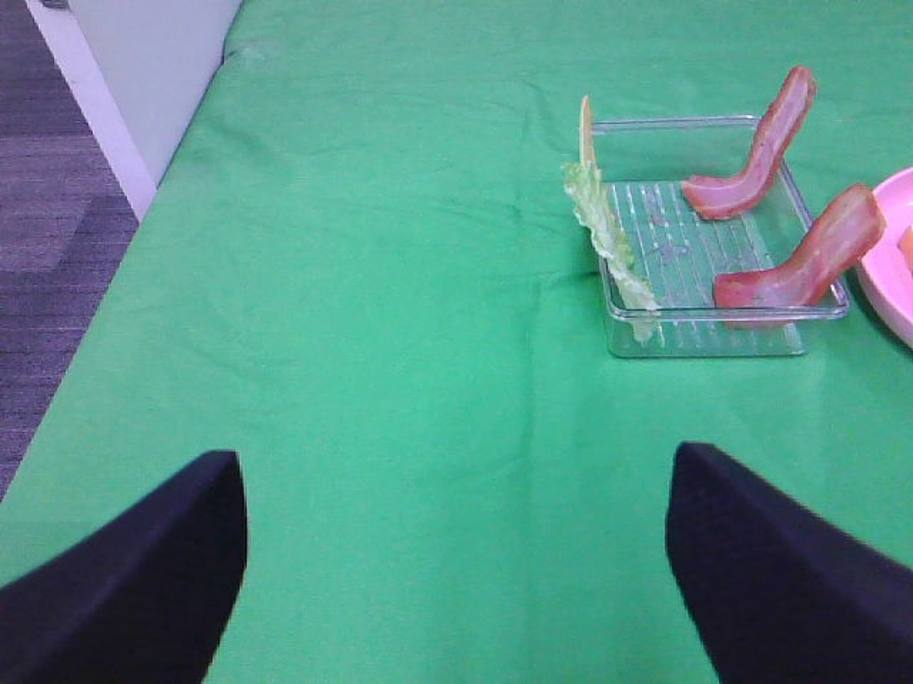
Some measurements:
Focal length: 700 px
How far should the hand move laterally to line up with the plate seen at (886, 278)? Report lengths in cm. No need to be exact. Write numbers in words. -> Right by twenty-eight centimetres
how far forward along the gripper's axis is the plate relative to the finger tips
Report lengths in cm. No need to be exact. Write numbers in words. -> Thirty-three centimetres
